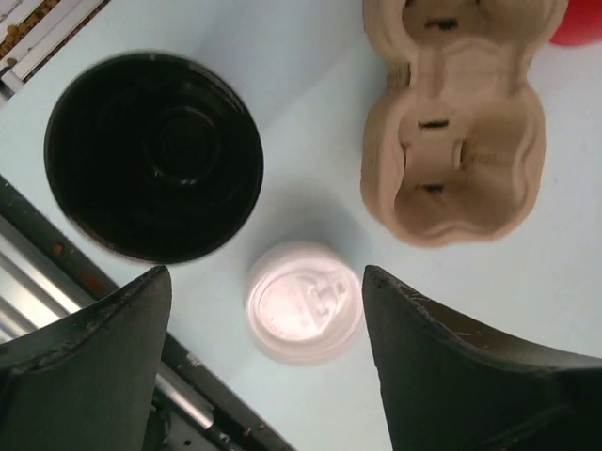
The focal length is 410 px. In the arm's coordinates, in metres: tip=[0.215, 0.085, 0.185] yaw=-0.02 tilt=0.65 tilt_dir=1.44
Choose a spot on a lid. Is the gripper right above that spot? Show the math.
Lid: at (302, 290)
Spot straight below the gripper: (250, 196)
Error right in the image ≈ 0.037 m
Error up in the image ≈ -0.068 m
Image right, in the arm's axes = (cos(yaw), sin(yaw)) = (cos(-0.02), sin(-0.02)) = (1.000, -0.020)
Image up, in the arm's axes = (-sin(yaw), cos(yaw)) = (0.020, 1.000)
Move = error right × image right + error up × image up = 0.037 × (1.000, -0.020) + (-0.068) × (0.020, 1.000) = (0.036, -0.069) m
Target = tip + move = (0.215, 0.085) + (0.036, -0.069) = (0.251, 0.016) m
Length of the move = √(0.036² + (-0.069)²) = 0.078 m
Lined up (within 0.02 m)? 0.078 ≥ 0.02, so no
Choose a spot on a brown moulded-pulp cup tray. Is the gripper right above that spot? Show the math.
Brown moulded-pulp cup tray: at (454, 126)
Spot straight below the gripper: (250, 196)
Error right in the image ≈ 0.142 m
Error up in the image ≈ 0.054 m
Image right, in the arm's axes = (cos(yaw), sin(yaw)) = (cos(-0.02), sin(-0.02)) = (1.000, -0.020)
Image up, in the arm's axes = (-sin(yaw), cos(yaw)) = (0.020, 1.000)
Move = error right × image right + error up × image up = 0.142 × (1.000, -0.020) + 0.054 × (0.020, 1.000) = (0.143, 0.051) m
Target = tip + move = (0.215, 0.085) + (0.143, 0.051) = (0.358, 0.136) m
Length of the move = √(0.143² + 0.051²) = 0.152 m
Lined up (within 0.02 m)? 0.152 ≥ 0.02, so no
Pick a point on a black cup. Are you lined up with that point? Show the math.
Black cup: at (152, 149)
Spot straight below the gripper: (250, 196)
Error right in the image ≈ -0.063 m
Error up in the image ≈ 0.040 m
Image right, in the arm's axes = (cos(yaw), sin(yaw)) = (cos(-0.02), sin(-0.02)) = (1.000, -0.020)
Image up, in the arm's axes = (-sin(yaw), cos(yaw)) = (0.020, 1.000)
Move = error right × image right + error up × image up = -0.063 × (1.000, -0.020) + 0.040 × (0.020, 1.000) = (-0.062, 0.041) m
Target = tip + move = (0.215, 0.085) + (-0.062, 0.041) = (0.153, 0.126) m
Length of the move = √((-0.062)² + 0.041²) = 0.074 m
Lined up (within 0.02 m)? 0.074 ≥ 0.02, so no
